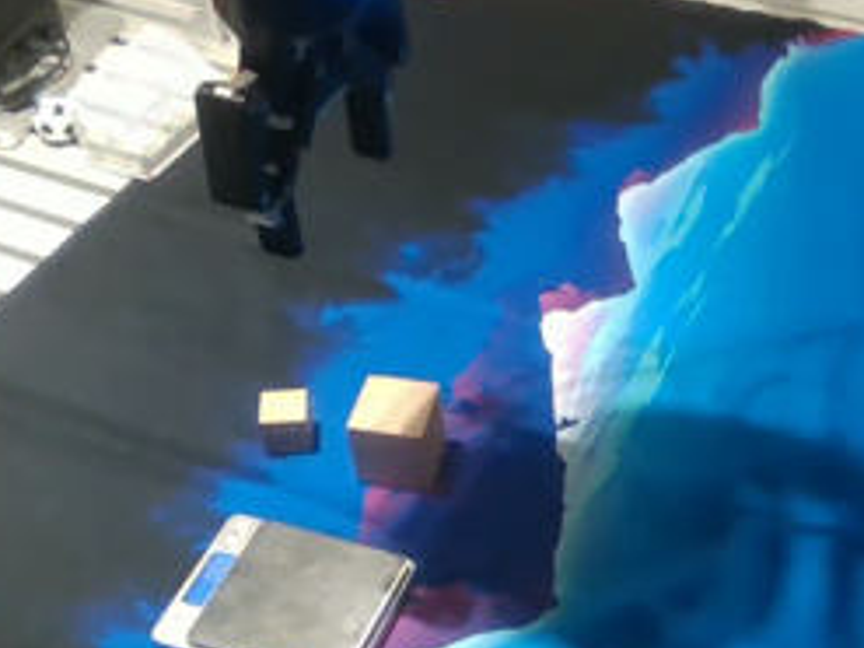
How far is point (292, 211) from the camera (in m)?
0.785
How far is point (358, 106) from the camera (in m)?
0.840
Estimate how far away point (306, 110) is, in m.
0.757
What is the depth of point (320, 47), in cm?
76.2
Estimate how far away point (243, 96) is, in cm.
71.9
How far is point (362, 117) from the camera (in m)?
0.845
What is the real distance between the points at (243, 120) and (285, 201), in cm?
6.2
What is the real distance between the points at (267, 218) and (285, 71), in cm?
7.4
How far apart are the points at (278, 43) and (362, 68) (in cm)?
6.7
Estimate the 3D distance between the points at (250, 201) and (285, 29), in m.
0.080
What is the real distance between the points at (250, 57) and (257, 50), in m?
0.006
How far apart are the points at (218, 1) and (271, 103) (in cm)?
5.4
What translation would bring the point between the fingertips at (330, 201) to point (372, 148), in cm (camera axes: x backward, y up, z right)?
-2.1, 3.2, 2.0
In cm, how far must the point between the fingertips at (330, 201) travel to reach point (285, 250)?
5.3
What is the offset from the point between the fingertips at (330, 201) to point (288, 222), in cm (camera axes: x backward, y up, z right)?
4.8, -2.0, -1.4
